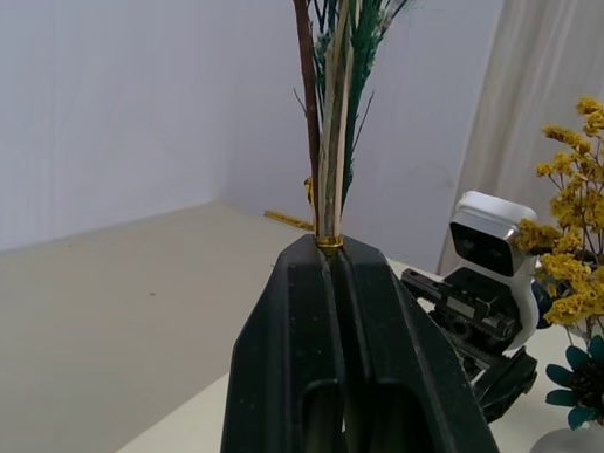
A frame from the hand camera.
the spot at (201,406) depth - 0.395m
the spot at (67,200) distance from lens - 0.714m
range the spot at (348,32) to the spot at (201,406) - 0.375m
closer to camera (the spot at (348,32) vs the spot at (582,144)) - the spot at (348,32)
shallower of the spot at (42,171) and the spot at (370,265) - the spot at (370,265)
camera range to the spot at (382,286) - 0.075m
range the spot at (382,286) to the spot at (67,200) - 0.749m
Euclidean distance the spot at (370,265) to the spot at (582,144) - 0.199m
